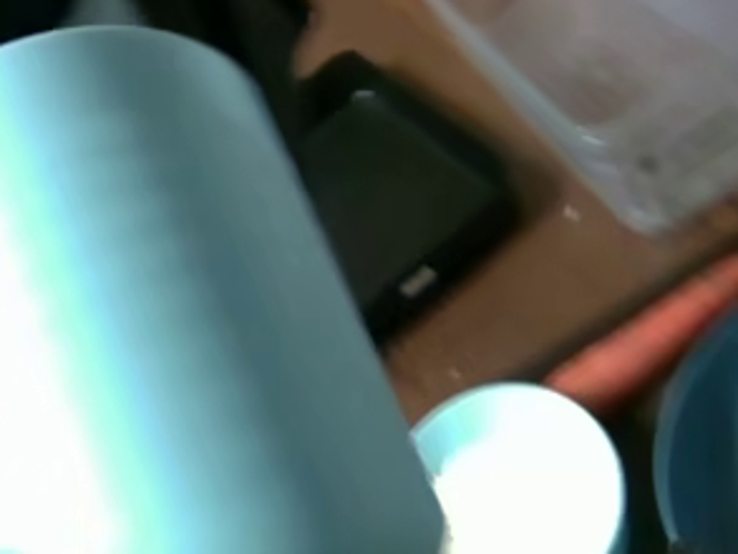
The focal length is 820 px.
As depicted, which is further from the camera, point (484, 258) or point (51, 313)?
point (484, 258)

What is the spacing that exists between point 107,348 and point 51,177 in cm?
2.3

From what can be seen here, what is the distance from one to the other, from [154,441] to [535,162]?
519 mm

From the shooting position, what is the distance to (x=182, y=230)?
3.99 inches

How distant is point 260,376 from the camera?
9.6 centimetres

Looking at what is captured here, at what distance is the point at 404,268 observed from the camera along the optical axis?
525 mm

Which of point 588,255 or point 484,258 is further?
point 484,258

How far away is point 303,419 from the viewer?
9.6 cm

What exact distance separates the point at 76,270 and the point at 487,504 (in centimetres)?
36.5

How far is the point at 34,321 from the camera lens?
0.093 metres

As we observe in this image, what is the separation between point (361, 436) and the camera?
0.331 ft

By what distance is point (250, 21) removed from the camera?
17.7 cm

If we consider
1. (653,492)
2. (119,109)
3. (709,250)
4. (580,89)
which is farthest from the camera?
(580,89)

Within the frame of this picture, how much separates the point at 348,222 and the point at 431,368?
0.165m

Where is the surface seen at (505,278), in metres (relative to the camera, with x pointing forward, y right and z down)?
(0.533, 0.085, 0.001)

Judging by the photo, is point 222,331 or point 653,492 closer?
point 222,331

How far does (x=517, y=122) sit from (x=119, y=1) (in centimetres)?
48.6

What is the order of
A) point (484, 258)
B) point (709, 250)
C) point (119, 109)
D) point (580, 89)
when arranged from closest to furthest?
point (119, 109) → point (709, 250) → point (484, 258) → point (580, 89)

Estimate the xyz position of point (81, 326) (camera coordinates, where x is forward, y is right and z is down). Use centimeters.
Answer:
(9.3, -3.4, 0.6)

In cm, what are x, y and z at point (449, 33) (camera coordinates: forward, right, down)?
(72.6, 6.7, -20.9)

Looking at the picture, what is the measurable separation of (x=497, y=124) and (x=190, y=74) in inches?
20.72

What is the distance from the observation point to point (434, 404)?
502 millimetres

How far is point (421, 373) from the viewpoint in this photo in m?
0.522
